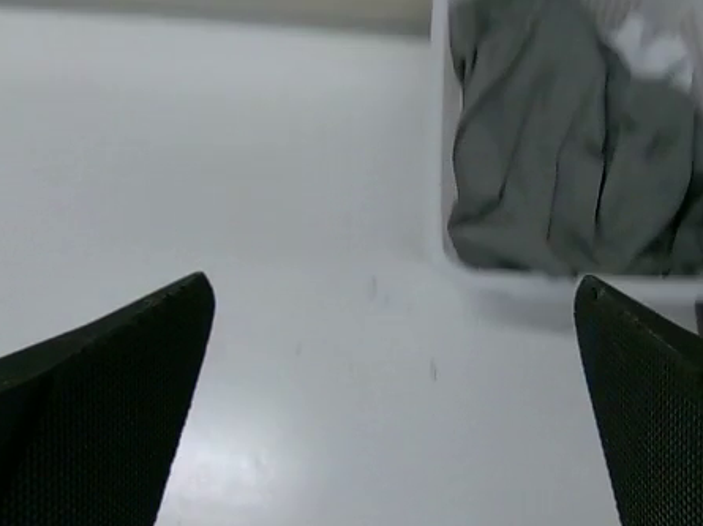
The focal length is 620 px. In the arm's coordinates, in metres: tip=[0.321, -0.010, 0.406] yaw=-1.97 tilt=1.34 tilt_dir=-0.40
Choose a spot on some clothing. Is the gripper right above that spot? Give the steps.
Clothing: pixel (577, 165)
Going straight down, the gripper lands at: (411, 450)
Offset right in the image ≈ 0.144 m
Offset up in the image ≈ 0.228 m
Image right, in the arm's axes = (cos(yaw), sin(yaw)) = (cos(-1.97), sin(-1.97)) = (-0.389, -0.921)
Image up, in the arm's axes = (-sin(yaw), cos(yaw)) = (0.921, -0.389)
Move = offset right × image right + offset up × image up = 0.144 × (-0.389, -0.921) + 0.228 × (0.921, -0.389) = (0.154, -0.221) m
Target = tip + move = (0.321, -0.010) + (0.154, -0.221) = (0.475, -0.231) m
Distance to move = √(0.154² + (-0.221)²) = 0.269 m
Lined up (within 0.02 m)? 0.269 ≥ 0.02, so no
